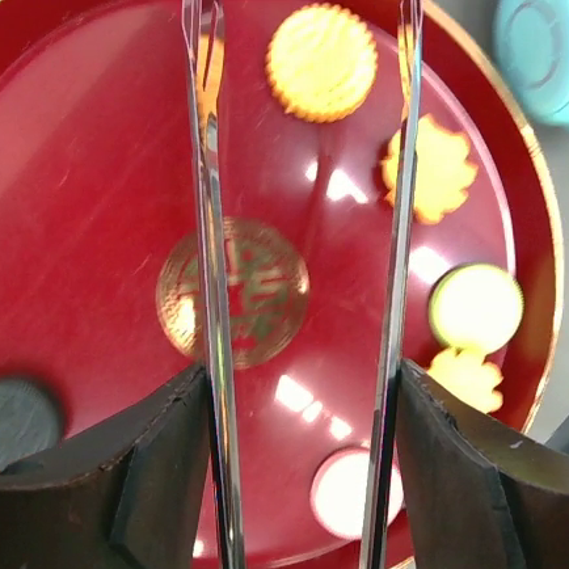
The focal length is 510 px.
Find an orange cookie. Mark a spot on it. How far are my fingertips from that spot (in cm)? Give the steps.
Where the fingertips would meet: at (302, 368), depth ≈ 14.9 cm
Orange cookie: at (323, 49), depth ≈ 22.3 cm
Ahead = object depth − fingertip depth = 22.3 − 14.9 = 7.4 cm
Right of the fingertips ≈ 1.0 cm
Down from the fingertips ≈ -13.0 cm
Total distance = √(ahead² + right² + down²) = √(7.4² + 1.0² + (-13.0)²) = 15.0 cm
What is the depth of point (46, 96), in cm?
22.3
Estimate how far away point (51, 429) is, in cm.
22.7
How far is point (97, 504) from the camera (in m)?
0.066
